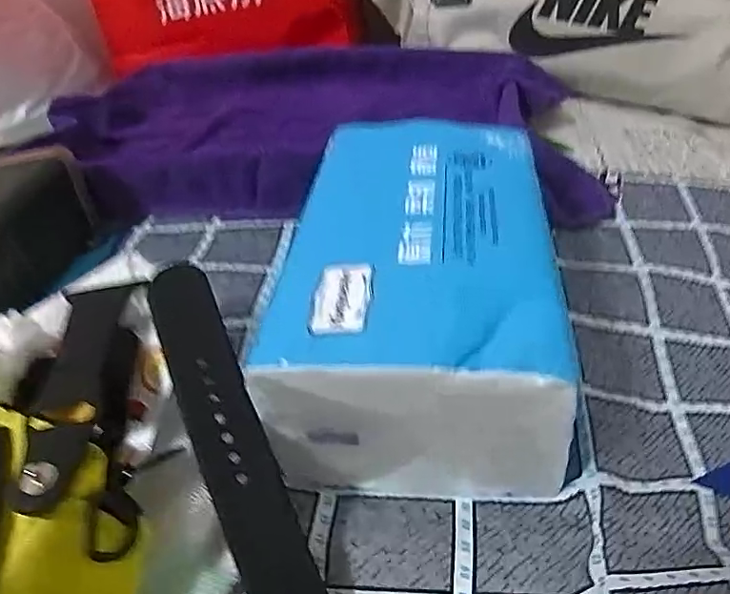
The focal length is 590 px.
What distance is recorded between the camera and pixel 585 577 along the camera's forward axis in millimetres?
146

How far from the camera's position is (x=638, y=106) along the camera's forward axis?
436 mm

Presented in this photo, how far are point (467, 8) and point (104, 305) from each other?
375 millimetres

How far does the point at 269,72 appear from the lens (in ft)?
1.55

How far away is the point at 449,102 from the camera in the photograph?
1.378 ft

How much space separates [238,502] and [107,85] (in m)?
0.53

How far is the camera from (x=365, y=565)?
158 mm

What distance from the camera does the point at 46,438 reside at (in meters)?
0.14

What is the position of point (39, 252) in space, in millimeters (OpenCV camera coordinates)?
(-172, -33, 281)

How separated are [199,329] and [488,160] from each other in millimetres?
125

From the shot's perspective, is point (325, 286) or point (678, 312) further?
point (678, 312)

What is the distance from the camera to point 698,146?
0.38 meters

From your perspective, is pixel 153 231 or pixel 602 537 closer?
pixel 602 537

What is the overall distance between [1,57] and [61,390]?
1.445ft

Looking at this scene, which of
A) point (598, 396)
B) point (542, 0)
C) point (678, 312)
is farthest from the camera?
point (542, 0)

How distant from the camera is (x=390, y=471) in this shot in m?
0.17

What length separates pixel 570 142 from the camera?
0.37 m

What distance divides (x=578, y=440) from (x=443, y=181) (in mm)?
102

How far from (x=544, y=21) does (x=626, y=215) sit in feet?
0.70

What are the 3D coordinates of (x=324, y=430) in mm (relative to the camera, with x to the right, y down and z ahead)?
(-12, 38, 163)

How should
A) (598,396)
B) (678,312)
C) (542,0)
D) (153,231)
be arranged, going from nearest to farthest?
1. (598,396)
2. (678,312)
3. (153,231)
4. (542,0)

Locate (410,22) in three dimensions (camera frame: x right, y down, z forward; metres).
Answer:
(0.038, -0.243, 0.473)

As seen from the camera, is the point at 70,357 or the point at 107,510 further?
the point at 70,357
